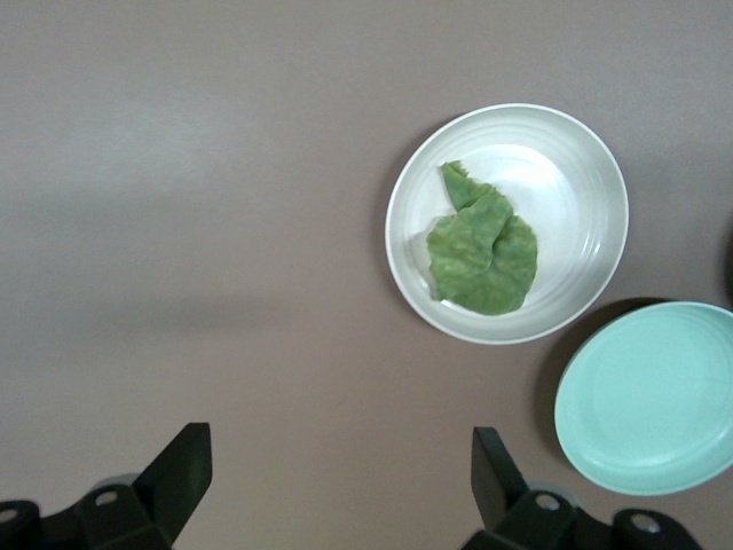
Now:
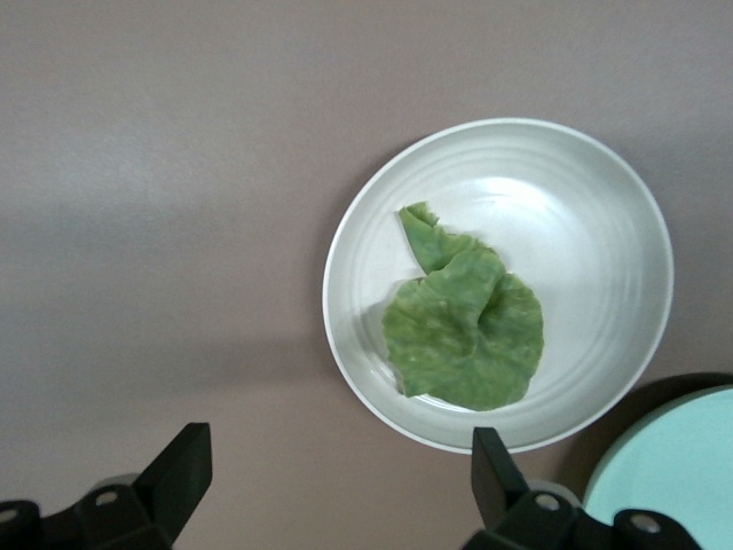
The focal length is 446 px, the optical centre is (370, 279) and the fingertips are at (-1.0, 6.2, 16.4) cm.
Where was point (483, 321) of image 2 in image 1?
[496, 247]
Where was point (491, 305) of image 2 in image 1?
[502, 236]
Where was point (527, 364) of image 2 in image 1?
[524, 282]
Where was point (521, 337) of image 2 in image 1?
[521, 261]
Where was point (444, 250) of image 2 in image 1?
[472, 194]
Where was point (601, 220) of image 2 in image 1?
[582, 180]
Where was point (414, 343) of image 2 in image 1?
[448, 256]
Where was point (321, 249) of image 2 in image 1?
[383, 190]
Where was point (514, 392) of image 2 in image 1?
[514, 300]
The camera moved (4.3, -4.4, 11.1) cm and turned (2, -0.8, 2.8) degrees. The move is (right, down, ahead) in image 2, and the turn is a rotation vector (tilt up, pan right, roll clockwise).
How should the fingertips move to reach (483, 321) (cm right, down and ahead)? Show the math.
Same point in image 1: (496, 247)
Lens distortion: small
With the camera's turn undone = (496, 247) rotated by (-2, 0.8, -2.8) degrees = (501, 256)
Disparity in y = 256 - 321 = -65 px
Pixels from centre = 256 - 279 = -23 px
Depth = (focal length · move down - pixels from centre · move ahead) / disparity = (446 · (-4.4) - (-23) · 11.1) / (-65) = (-1962.4 - (-255.3)) / (-65) = -1707.1 / (-65) = 26.3 cm
Right of the camera = (x - centre x) · depth / focal length = (483 - 370) · 26.3 / 446 = 6.7 cm
Down from the camera = (y - centre y) · depth / focal length = (321 - 279) · 26.3 / 446 = 2.5 cm
From the fingertips = (right, down, depth) - fingertips = (6.7, 2.5, 26.3) - (-1.0, 6.2, 16.4) = (7.7, -3.7, 9.9) cm
Between the fingers? no
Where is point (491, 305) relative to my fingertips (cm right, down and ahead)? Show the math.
Same point in image 1: (502, 236)
Lens distortion: small
With the camera's turn undone = (502, 236) rotated by (-2, 0.8, -2.8) degrees = (507, 245)
Disparity in y = 245 - 305 = -60 px
Pixels from centre = 245 - 279 = -34 px
Depth = (focal length · move down - pixels from centre · move ahead) / disparity = (446 · (-4.4) - (-34) · 11.1) / (-60) = (-1962.4 - (-377.4)) / (-60) = -1585 / (-60) = 26.4 cm
Right of the camera = (x - centre x) · depth / focal length = (491 - 370) · 26.4 / 446 = 7.2 cm
Down from the camera = (y - centre y) · depth / focal length = (305 - 279) · 26.4 / 446 = 1.5 cm
From the fingertips = (right, down, depth) - fingertips = (7.2, 1.5, 26.4) - (-1.0, 6.2, 16.4) = (8.2, -4.7, 10.0) cm
Between the fingers? no
